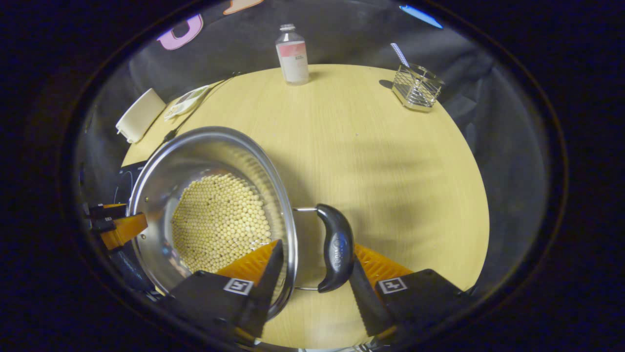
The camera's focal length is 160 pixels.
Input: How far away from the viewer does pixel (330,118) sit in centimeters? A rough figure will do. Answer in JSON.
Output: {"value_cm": 25}
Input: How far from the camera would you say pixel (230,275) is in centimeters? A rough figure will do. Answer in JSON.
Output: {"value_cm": 7}
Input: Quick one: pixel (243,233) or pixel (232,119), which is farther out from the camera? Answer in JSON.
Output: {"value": "pixel (232,119)"}
